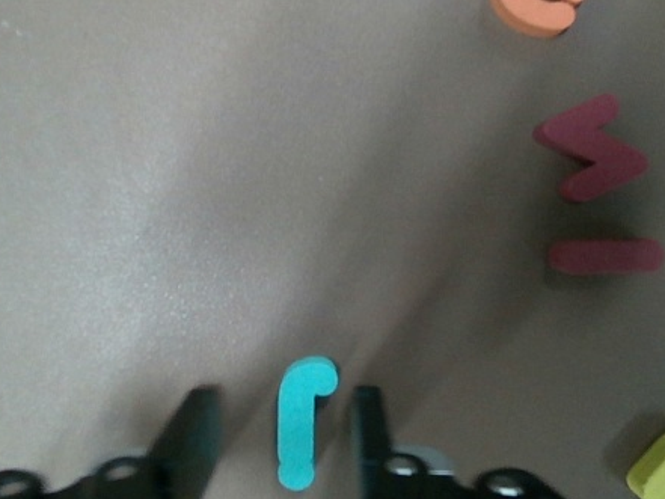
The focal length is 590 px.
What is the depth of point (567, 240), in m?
0.16
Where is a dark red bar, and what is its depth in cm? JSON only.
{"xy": [606, 255], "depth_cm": 15.8}
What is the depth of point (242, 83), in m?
0.16
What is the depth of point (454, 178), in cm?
16.1
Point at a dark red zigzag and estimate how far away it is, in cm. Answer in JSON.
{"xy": [593, 146], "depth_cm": 15.7}
